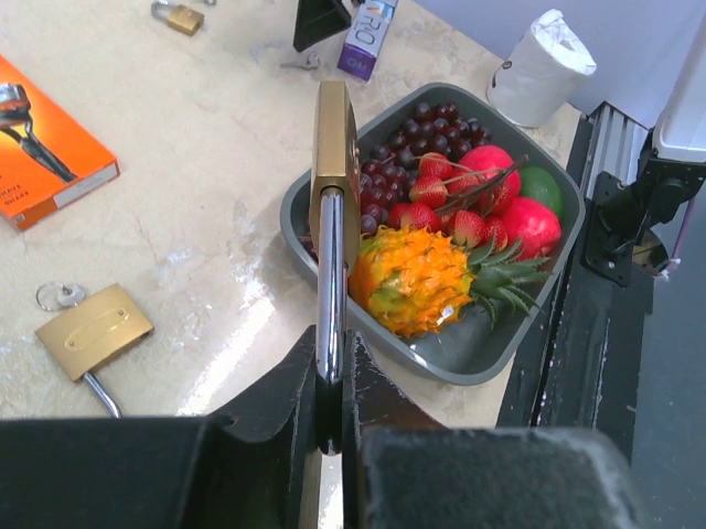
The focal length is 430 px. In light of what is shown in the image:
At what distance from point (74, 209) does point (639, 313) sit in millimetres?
647

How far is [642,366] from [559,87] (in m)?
0.387

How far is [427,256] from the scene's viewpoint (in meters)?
0.355

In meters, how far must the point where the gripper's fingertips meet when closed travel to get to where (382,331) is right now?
0.211

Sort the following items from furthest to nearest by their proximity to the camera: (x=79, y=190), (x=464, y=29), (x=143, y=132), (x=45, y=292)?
(x=464, y=29) > (x=143, y=132) > (x=79, y=190) > (x=45, y=292)

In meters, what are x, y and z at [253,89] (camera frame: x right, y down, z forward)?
(-0.129, -0.216, 0.518)

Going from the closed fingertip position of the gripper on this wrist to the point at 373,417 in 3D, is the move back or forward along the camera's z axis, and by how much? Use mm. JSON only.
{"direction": "back", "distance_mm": 73}

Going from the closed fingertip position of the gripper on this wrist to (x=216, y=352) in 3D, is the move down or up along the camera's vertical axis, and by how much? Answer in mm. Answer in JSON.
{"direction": "down", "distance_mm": 48}

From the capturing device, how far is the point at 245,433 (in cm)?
6.4

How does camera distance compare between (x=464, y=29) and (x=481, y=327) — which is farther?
(x=464, y=29)

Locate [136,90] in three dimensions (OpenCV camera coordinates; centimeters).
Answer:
(-24.3, -19.3, 46.3)

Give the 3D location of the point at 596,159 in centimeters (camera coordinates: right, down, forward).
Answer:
(38.0, -17.5, 68.5)

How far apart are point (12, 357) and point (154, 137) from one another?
24.4 cm

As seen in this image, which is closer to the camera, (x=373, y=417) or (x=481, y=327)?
(x=373, y=417)

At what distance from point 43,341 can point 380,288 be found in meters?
0.257

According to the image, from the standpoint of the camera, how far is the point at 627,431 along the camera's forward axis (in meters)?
0.457

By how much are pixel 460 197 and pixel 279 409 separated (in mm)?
382

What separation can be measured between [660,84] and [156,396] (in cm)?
86.7

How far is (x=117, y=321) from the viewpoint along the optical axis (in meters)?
0.339

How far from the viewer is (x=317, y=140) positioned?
0.134 meters

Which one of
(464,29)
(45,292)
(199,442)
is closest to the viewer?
(199,442)

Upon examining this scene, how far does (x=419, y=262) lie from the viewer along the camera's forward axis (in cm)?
35.1

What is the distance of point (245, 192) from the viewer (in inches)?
17.69

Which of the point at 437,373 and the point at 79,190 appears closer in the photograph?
the point at 437,373

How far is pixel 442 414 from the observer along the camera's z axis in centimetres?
40.7

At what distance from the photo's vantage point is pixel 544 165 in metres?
0.545

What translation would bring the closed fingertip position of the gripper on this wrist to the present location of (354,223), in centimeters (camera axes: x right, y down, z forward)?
(0.6, -3.9, -1.0)
